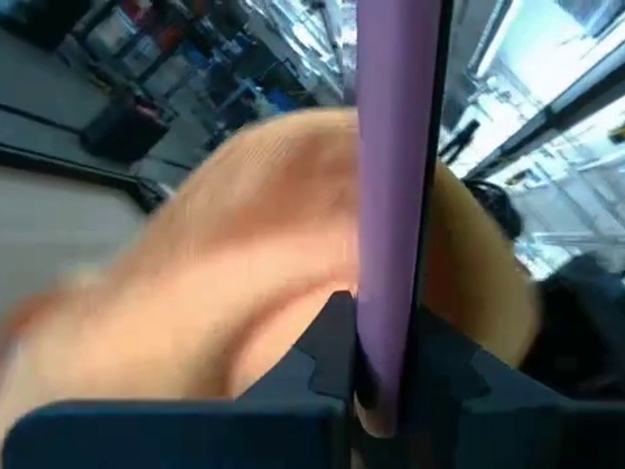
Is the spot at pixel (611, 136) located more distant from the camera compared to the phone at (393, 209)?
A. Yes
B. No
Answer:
A. Yes
